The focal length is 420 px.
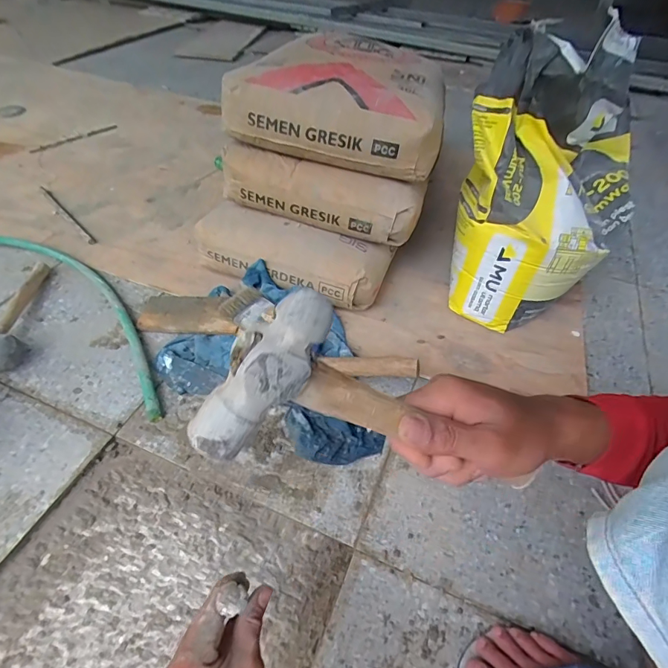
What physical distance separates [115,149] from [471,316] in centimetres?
115.1

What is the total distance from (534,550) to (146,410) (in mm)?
604

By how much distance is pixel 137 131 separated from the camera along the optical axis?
1.346 meters

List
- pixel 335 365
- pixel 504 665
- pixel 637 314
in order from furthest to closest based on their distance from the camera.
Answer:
pixel 637 314
pixel 335 365
pixel 504 665

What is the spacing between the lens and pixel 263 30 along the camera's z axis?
2.220 m

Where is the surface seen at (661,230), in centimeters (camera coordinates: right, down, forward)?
(87.8, -27.8, 111.7)

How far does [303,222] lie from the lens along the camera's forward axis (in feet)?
2.591

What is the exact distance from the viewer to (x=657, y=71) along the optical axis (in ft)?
5.988

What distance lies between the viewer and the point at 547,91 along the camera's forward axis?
2.176 feet

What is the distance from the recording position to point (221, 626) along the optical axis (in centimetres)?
33.4

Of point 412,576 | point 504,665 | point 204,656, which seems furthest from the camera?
point 412,576

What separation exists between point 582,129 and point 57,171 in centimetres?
126.5

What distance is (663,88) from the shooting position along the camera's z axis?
5.900ft

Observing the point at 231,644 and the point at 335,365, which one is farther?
the point at 335,365

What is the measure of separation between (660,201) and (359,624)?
1.403 meters

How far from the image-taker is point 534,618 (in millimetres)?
509

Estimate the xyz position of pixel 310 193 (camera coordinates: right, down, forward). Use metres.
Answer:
(-0.041, -0.249, 0.738)

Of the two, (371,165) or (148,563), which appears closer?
(148,563)

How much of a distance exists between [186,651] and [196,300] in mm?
611

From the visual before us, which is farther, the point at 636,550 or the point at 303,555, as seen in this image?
the point at 303,555

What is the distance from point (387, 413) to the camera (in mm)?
259

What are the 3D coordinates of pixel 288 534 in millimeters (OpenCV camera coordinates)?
(-63, 274, 570)

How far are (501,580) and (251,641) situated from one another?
1.146ft
